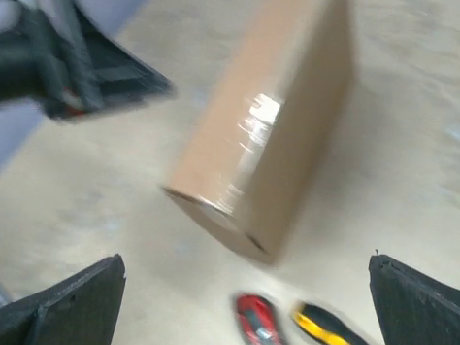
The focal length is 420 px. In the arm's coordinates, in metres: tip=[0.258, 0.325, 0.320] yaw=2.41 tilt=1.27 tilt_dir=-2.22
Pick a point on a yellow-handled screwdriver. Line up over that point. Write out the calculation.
Yellow-handled screwdriver: at (320, 324)
Where the gripper would land: (330, 329)
Error right in the image ≈ -0.009 m
Error up in the image ≈ 0.004 m
Image right, in the arm's axes = (cos(yaw), sin(yaw)) = (cos(2.41), sin(2.41)) = (-0.744, 0.668)
Image up, in the arm's axes = (-sin(yaw), cos(yaw)) = (-0.668, -0.744)
Move = error right × image right + error up × image up = -0.009 × (-0.744, 0.668) + 0.004 × (-0.668, -0.744) = (0.004, -0.009) m
Target = tip + move = (0.258, 0.325) + (0.004, -0.009) = (0.262, 0.316) m
Length of the move = √(0.004² + (-0.009)²) = 0.010 m
Already lined up (within 0.02 m)? 0.010 < 0.02, so yes
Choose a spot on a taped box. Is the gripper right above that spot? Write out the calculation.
Taped box: at (237, 186)
Where the gripper would land: (330, 329)
Error right in the image ≈ -0.044 m
Error up in the image ≈ 0.085 m
Image right, in the arm's axes = (cos(yaw), sin(yaw)) = (cos(2.41), sin(2.41)) = (-0.744, 0.668)
Image up, in the arm's axes = (-sin(yaw), cos(yaw)) = (-0.668, -0.744)
Move = error right × image right + error up × image up = -0.044 × (-0.744, 0.668) + 0.085 × (-0.668, -0.744) = (-0.024, -0.093) m
Target = tip + move = (0.258, 0.325) + (-0.024, -0.093) = (0.234, 0.232) m
Length of the move = √((-0.024)² + (-0.093)²) = 0.096 m
Lined up (within 0.02 m)? 0.096 ≥ 0.02, so no
